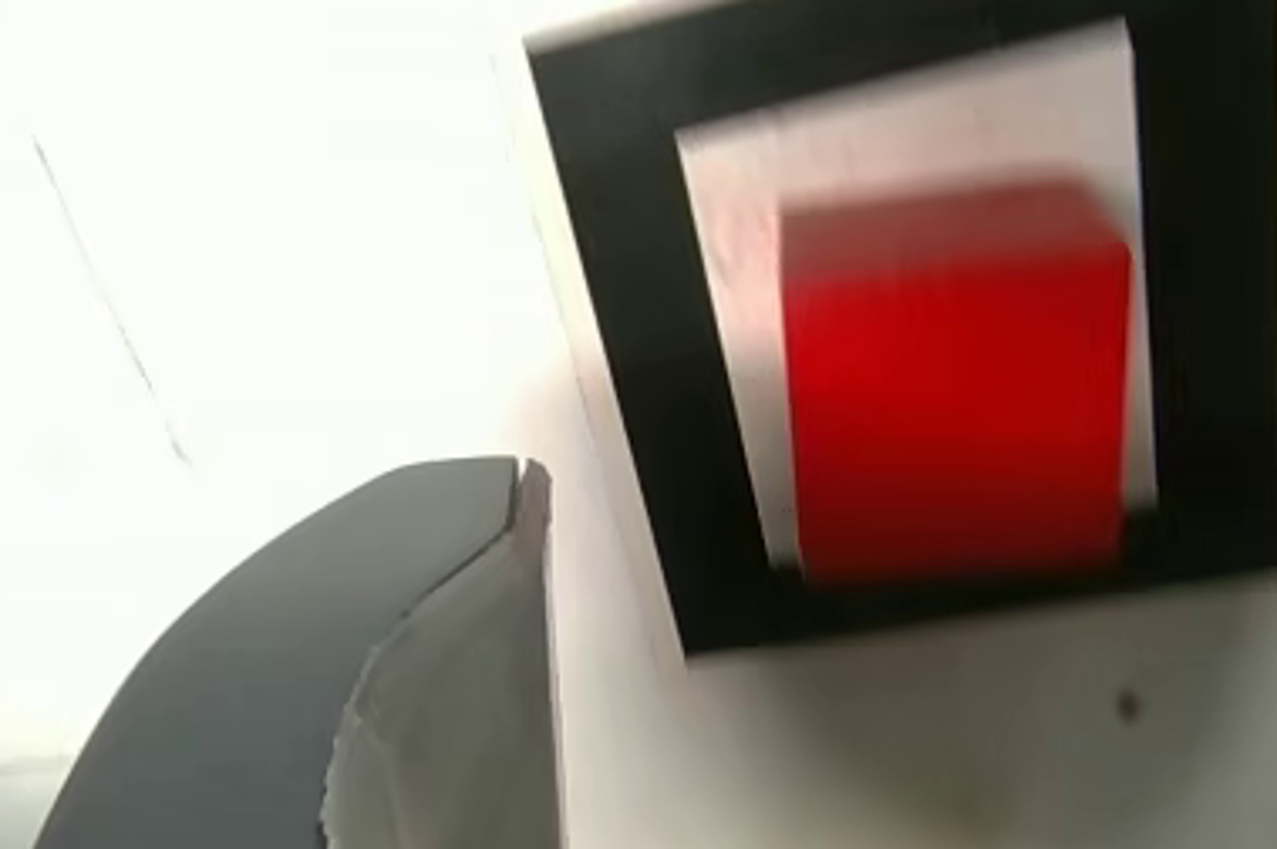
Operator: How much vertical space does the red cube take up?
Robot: Its top is 1.7 inches up.
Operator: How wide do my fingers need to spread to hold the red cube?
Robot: Probably around 1.5 inches.
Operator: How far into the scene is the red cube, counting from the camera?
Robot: Estimated at 6.1 inches.
